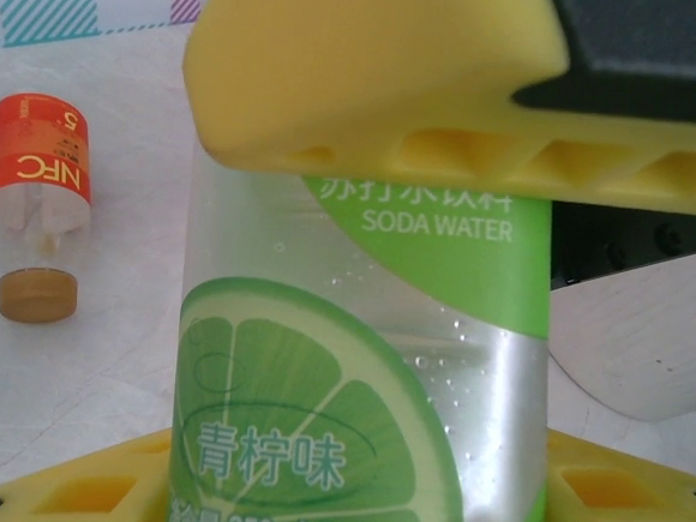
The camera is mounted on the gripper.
**does the orange bottle at [37, 183] sit closer to the lens than the point at [142, 267] does
A: Yes B: No**
A

**Do you think the lime bottle at [359, 375] or the point at [82, 259] is closer to the camera?
A: the point at [82, 259] B: the lime bottle at [359, 375]**
B

**Where along the depth axis is the point at [660, 294], counting from the camera?
A: 724mm B: 178mm C: 1460mm D: 359mm**
D

